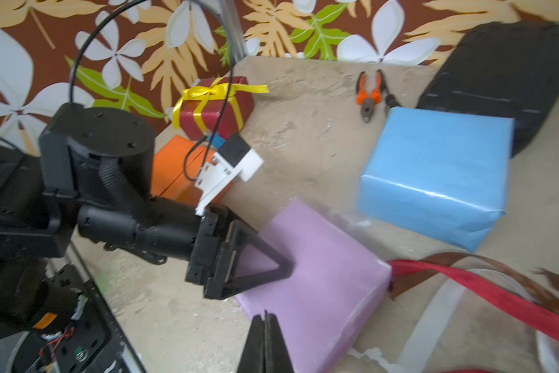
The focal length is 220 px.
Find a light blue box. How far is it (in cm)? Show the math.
Position in the image: (434, 177)
Endpoints: (428, 236), (441, 112)
Apparent span = sqrt((441 - 428)**2 + (236 - 112)**2) = 125 px
Real span ~ 15.0 cm
Depth = focal length * real span / apparent span = 220 * 15.0 / 125 = 26.4 cm
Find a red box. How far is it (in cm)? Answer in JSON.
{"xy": [194, 129], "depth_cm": 51.5}
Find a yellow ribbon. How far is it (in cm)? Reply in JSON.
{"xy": [202, 93], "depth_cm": 50.9}
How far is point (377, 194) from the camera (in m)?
0.276
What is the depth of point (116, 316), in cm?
35.2
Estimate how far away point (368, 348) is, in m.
0.243
